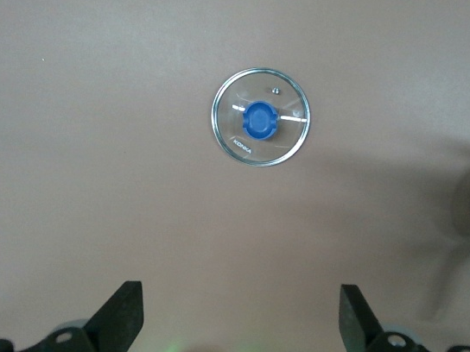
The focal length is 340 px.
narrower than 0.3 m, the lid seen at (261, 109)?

yes

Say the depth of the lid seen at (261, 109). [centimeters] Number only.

53.1

